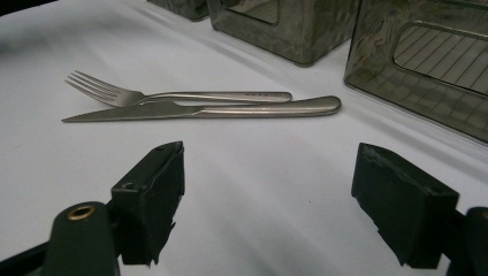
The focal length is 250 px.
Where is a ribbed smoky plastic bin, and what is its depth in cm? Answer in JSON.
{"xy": [417, 61], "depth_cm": 22.2}
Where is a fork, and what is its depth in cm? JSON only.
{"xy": [119, 97], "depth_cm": 22.7}
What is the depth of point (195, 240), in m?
0.132
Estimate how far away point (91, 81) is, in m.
0.240
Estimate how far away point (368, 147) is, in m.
0.088
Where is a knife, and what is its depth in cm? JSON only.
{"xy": [323, 106], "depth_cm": 18.8}
